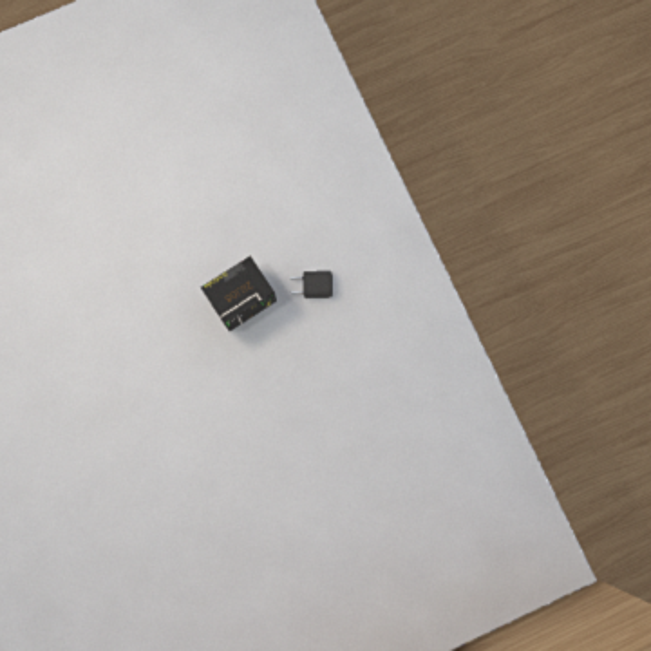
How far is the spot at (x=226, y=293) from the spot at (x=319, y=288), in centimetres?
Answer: 12.2 centimeters
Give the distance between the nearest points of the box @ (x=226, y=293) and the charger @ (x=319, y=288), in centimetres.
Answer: 1.9 centimeters
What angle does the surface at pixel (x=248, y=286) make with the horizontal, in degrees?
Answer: 0 deg
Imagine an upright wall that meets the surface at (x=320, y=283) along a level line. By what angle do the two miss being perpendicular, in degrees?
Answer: 1 deg
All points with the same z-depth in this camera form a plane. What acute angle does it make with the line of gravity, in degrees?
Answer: 81 deg
